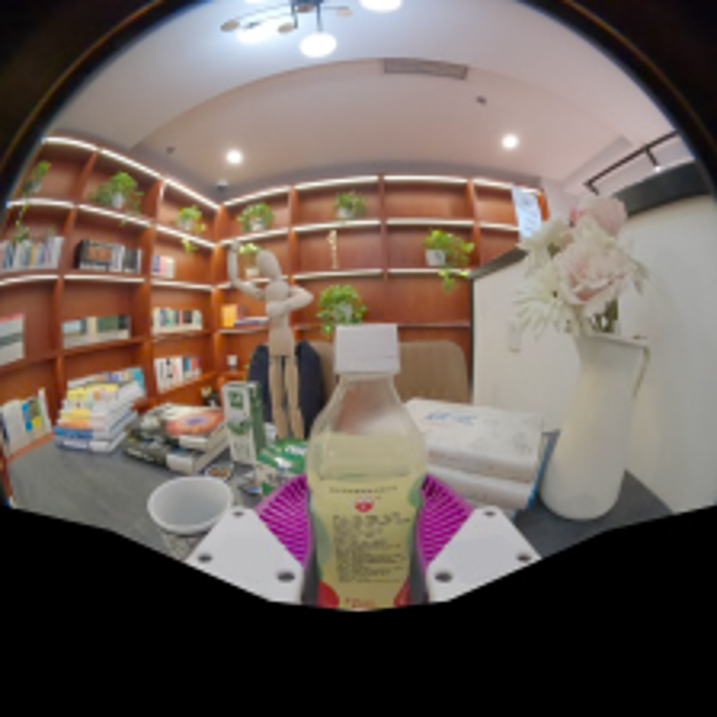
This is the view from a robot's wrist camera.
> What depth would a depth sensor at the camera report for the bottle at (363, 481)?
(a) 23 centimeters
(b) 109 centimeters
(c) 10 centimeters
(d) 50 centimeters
c
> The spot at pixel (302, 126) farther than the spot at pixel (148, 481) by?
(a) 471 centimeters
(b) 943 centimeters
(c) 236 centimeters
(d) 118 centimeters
d
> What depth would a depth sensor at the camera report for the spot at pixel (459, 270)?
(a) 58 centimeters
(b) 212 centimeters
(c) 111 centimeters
b
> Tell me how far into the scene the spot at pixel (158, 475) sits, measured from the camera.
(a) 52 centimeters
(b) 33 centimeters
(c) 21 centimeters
b
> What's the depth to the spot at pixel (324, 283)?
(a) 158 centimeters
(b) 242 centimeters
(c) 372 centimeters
b
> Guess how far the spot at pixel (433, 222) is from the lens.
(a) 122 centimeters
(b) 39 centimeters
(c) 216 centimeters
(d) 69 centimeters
c
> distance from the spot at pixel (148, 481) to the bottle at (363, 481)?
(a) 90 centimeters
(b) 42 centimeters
b
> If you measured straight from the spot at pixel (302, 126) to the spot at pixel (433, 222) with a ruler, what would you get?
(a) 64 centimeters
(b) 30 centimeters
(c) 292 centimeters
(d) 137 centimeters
d
